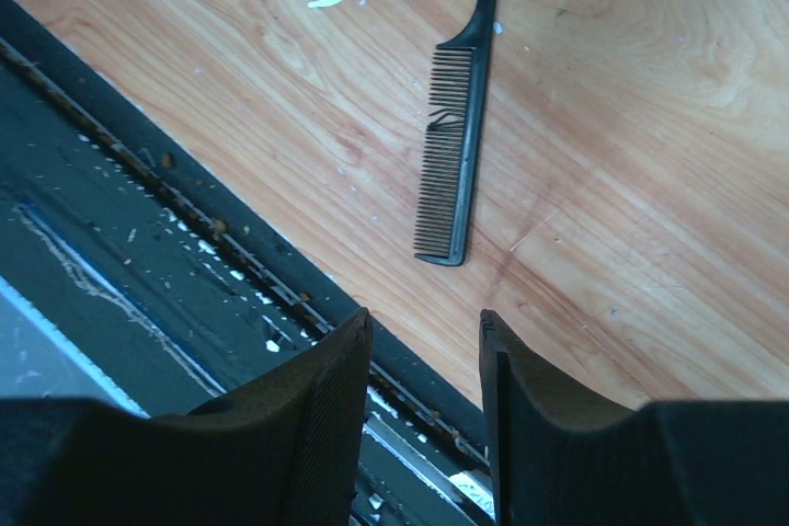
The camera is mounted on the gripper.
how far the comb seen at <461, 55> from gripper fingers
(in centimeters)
~11.7 centimeters.
